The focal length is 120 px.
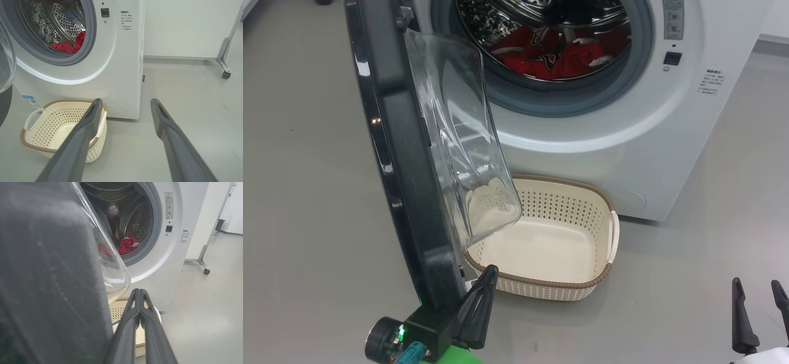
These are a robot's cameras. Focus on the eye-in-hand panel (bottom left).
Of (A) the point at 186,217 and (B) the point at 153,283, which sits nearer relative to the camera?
(A) the point at 186,217

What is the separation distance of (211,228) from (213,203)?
19.6 centimetres

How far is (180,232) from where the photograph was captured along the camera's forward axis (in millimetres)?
415

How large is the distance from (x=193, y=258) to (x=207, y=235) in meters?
0.239

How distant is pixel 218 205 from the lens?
895mm

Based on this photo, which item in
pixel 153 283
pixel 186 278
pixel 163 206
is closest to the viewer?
pixel 163 206

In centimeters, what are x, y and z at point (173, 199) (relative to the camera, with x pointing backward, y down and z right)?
(-37.5, -23.1, 16.4)

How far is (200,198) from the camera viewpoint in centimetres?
35.8

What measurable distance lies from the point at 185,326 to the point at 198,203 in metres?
0.643

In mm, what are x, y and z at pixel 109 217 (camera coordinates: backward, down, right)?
(-694, -301, -63)

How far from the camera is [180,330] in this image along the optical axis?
2.148ft

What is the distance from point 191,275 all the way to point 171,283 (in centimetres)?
73.6

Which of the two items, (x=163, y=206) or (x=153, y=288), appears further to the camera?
(x=153, y=288)

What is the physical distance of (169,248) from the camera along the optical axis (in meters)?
0.459

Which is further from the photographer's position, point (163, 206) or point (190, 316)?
point (190, 316)

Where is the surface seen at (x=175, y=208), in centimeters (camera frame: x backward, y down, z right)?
(-38.7, -21.0, 17.6)

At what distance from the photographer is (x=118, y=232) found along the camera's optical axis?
0.725m

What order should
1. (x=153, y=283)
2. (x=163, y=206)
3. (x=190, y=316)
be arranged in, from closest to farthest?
(x=163, y=206) < (x=153, y=283) < (x=190, y=316)

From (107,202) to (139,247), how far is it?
1.175 ft

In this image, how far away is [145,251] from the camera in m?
0.467

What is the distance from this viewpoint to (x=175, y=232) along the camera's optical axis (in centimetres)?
42.7

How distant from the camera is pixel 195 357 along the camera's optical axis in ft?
1.759

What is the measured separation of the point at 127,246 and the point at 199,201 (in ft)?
0.975
